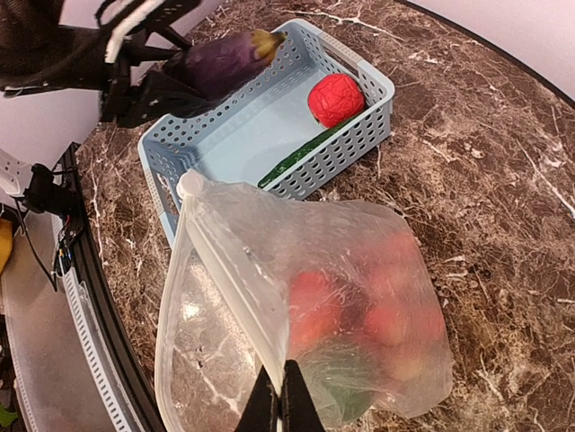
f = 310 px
Prompt: depth from camera for the spot at (90, 143)
(in cm)
Response: 63.5

Prompt: What's the distance to the spot at (290, 48) from the camera position? (in cm)
Response: 40.7

Prompt: What distance separates the spot at (57, 54) from the spot at (338, 141)? (in cm)
Response: 27.3

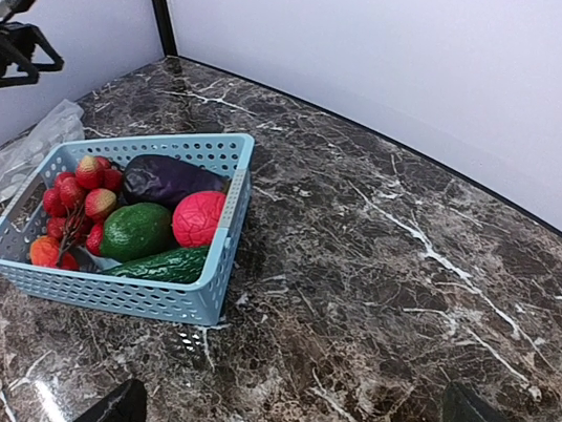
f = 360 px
Prompt: depth from camera for the spot at (554, 320)
(in cm)
Response: 29.0

Prompt: What's the distance to the spot at (115, 293) from the camera position? (in cm)
Response: 30.1

Prompt: What distance separates the spot at (324, 170) from the spot at (439, 150)? (in cm)
Response: 18.0

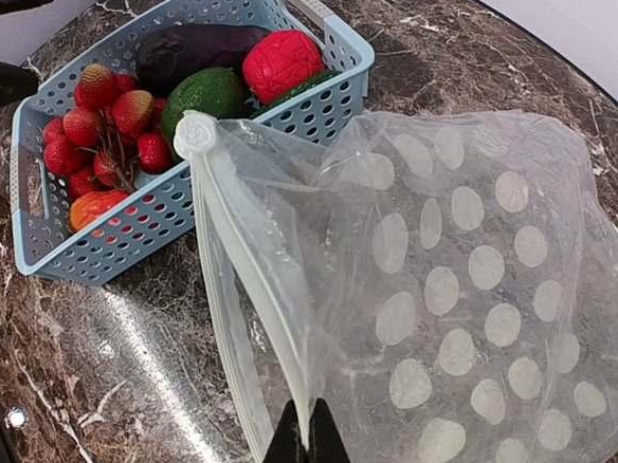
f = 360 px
Prompt: depth from camera for the spot at (180, 171)
(in cm)
Response: 20.8

Prompt: What's the distance to the spot at (4, 351) from the camera position? (in cm)
Response: 27.3

Prompt: What distance separates the spot at (4, 351) from the spot at (599, 100)? (in cm)
Response: 67.0

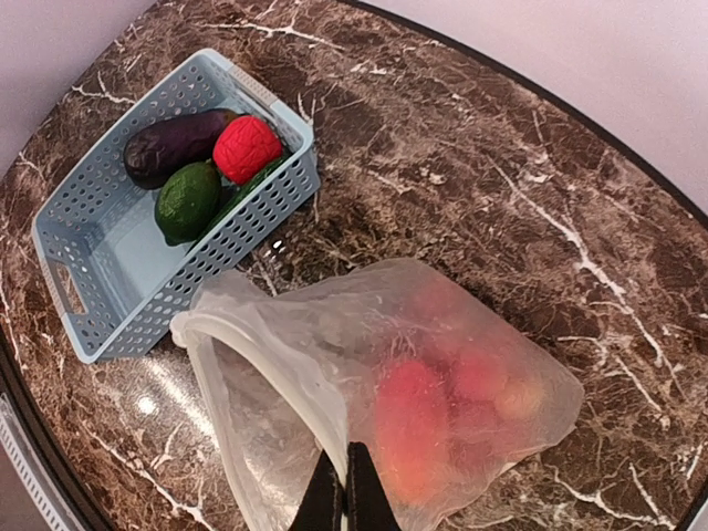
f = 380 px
Prompt: depth from camera for the spot at (264, 20)
(in cm)
Response: 46.8

Prompt: What's the distance to the spot at (583, 72) from the camera position? (in cm)
Response: 32.1

Prompt: What distance separates the spot at (506, 101) from the spot at (586, 485)? (in cm)
Response: 40.6

